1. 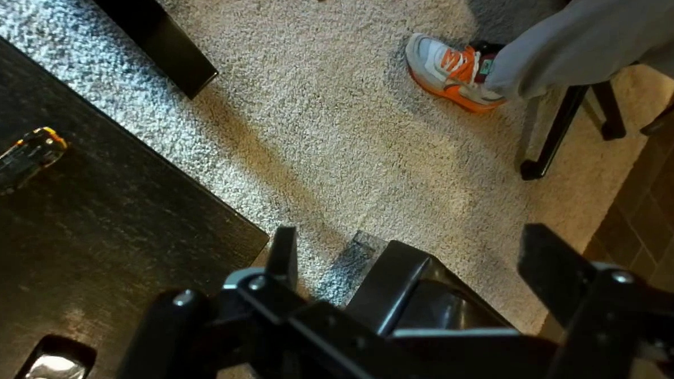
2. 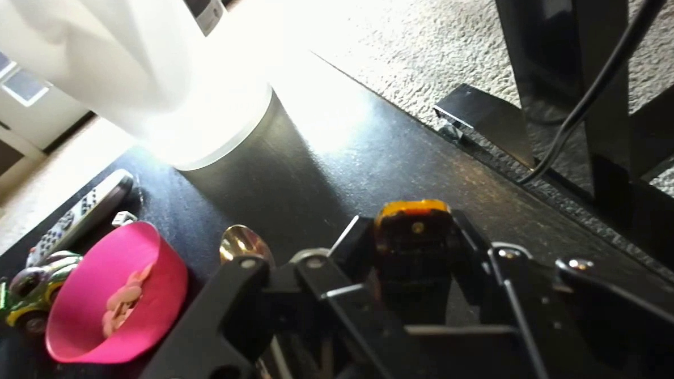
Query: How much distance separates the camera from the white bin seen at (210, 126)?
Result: 17.6 in
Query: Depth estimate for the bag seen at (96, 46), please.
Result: 14.2 in
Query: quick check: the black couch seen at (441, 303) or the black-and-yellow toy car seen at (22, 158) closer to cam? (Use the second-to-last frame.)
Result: the black-and-yellow toy car
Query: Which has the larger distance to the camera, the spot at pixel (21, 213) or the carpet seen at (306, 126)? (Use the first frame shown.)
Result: the carpet seen at (306, 126)
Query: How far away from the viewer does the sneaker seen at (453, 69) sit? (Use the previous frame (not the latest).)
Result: 38.8 in
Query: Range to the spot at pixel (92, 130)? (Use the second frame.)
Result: 92.7 in
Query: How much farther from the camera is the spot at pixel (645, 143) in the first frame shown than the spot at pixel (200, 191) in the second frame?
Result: 41.0 in
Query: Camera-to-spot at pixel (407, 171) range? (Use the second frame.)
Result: 12.4 in
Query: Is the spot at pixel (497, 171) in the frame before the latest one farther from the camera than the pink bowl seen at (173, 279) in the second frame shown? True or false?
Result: true
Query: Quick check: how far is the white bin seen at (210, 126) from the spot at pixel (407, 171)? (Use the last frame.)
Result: 9.4 in
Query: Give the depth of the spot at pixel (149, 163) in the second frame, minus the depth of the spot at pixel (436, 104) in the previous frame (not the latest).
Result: -21.1 in
